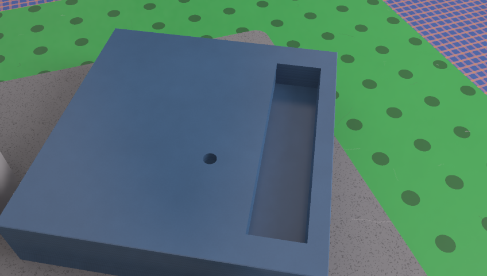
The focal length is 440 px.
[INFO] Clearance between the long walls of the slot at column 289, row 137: 3 cm
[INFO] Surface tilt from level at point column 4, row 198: 90 deg
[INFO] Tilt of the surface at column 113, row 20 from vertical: 90 deg
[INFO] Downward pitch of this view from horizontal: 48 deg
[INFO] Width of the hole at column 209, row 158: 1 cm
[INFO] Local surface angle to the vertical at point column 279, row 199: 90 deg
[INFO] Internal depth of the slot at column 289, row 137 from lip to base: 2 cm
